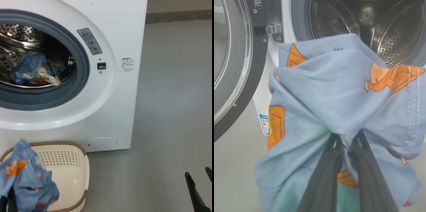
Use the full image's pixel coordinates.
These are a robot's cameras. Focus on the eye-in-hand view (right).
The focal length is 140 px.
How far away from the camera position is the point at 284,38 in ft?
1.204

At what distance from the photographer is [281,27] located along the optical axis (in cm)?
35.3

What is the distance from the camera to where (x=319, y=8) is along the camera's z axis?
14.52 inches

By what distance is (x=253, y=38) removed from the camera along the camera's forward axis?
301 millimetres

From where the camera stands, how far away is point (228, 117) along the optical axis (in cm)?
33.6

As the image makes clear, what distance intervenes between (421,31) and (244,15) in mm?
358

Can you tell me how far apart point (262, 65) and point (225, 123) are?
0.464 ft

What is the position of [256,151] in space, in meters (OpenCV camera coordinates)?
(-0.233, 0.169, 0.593)

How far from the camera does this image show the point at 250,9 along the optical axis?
0.273 meters

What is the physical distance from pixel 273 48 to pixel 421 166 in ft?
2.331

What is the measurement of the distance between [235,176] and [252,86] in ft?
1.113

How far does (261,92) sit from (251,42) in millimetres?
204

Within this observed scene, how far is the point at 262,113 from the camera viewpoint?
53.4 cm

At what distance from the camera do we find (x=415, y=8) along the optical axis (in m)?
0.276

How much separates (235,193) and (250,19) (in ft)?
1.571

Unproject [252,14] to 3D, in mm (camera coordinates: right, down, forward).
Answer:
(-123, -167, 281)

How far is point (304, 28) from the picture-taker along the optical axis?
34.2 centimetres

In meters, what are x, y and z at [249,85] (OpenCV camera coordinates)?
(-0.149, -0.044, 0.345)
